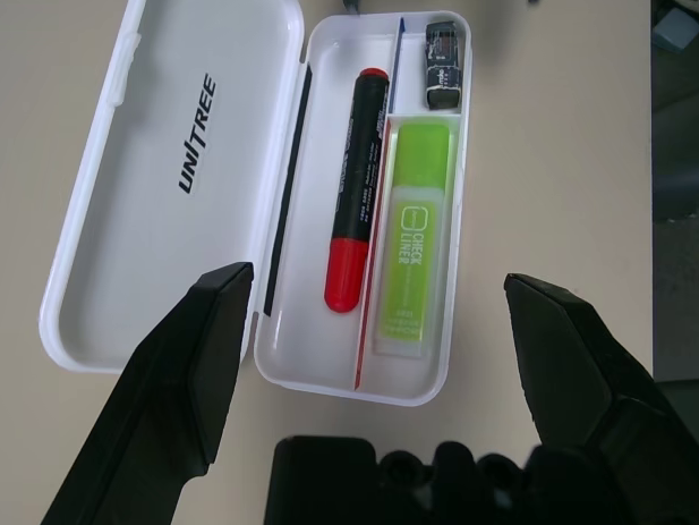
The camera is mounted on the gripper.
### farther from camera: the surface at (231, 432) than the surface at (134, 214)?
Yes.

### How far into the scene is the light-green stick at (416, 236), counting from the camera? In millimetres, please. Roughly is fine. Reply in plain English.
The light-green stick at (416, 236) has a depth from the camera of 203 mm.

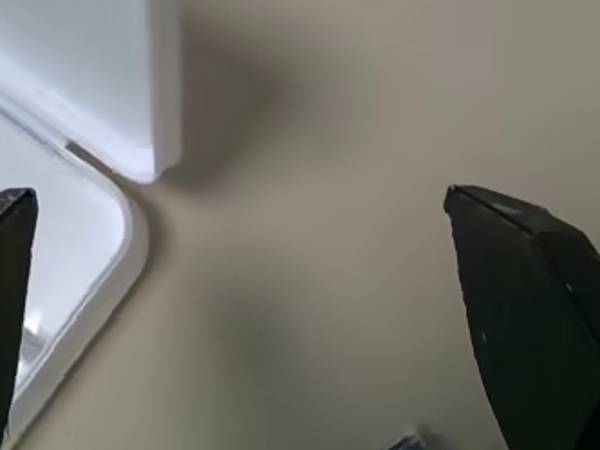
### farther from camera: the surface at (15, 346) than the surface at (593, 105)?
No.

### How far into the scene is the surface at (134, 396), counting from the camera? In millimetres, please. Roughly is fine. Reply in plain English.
The surface at (134, 396) has a depth from the camera of 177 mm.

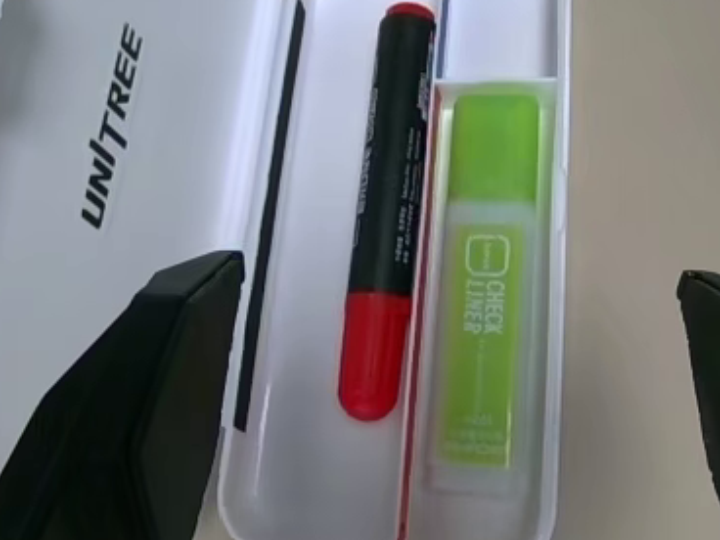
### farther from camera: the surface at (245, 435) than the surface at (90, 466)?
Yes.

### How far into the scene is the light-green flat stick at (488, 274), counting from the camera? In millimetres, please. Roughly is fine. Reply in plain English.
The light-green flat stick at (488, 274) has a depth from the camera of 205 mm.

